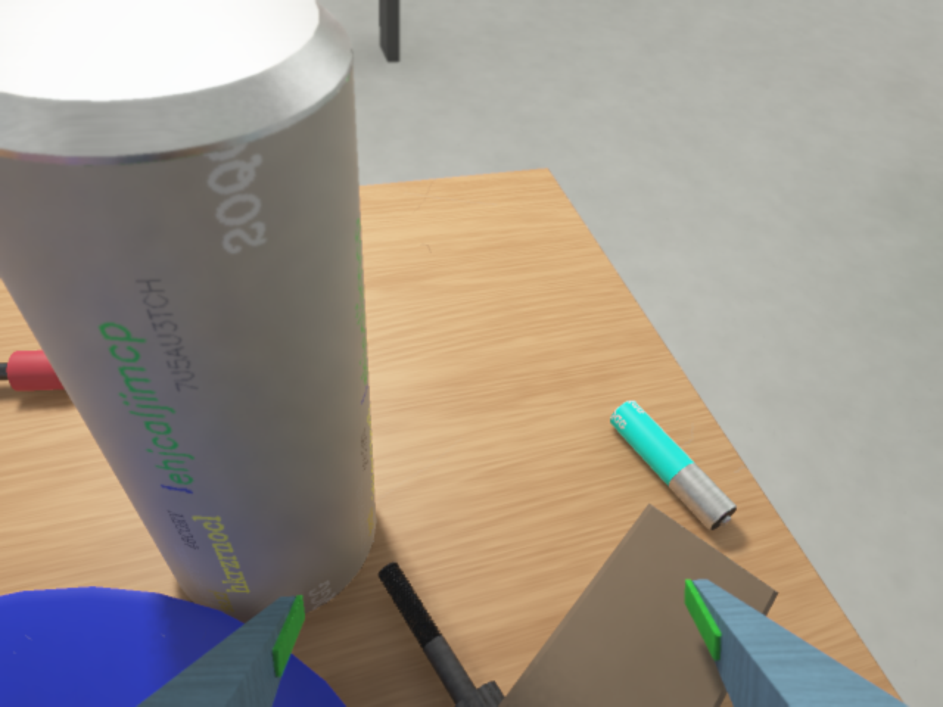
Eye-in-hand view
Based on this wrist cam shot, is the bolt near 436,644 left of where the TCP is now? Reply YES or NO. YES
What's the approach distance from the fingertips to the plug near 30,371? 0.079 m
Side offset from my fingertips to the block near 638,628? 0.028 m to the right
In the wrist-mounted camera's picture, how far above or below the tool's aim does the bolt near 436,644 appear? 0.028 m down
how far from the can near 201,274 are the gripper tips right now 0.079 m
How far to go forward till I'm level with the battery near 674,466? 0.071 m
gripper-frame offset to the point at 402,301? 0.030 m to the left / 0.036 m up / 0.133 m forward
